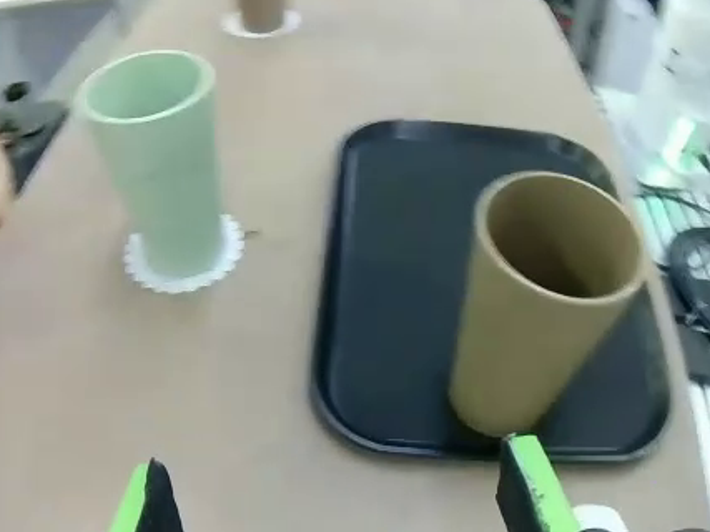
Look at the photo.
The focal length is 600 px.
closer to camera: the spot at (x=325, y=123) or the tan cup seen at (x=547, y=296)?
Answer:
The tan cup seen at (x=547, y=296)
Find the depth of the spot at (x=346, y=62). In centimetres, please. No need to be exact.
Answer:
About 68 centimetres
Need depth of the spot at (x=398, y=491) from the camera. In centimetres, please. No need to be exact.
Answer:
About 36 centimetres
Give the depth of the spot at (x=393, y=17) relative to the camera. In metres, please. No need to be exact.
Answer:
About 0.77 metres
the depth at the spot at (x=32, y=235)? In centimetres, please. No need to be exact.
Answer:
About 49 centimetres
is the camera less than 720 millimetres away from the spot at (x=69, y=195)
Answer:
Yep
